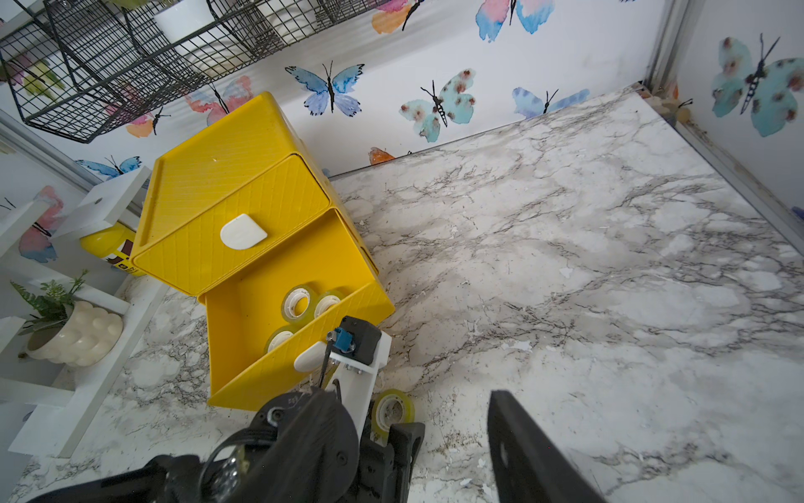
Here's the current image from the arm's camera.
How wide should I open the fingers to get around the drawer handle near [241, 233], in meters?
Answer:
0.04 meters
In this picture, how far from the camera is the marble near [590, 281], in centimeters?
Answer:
34 centimeters
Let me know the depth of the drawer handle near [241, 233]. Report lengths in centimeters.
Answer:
29 centimeters
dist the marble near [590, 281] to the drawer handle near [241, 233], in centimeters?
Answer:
40 centimeters
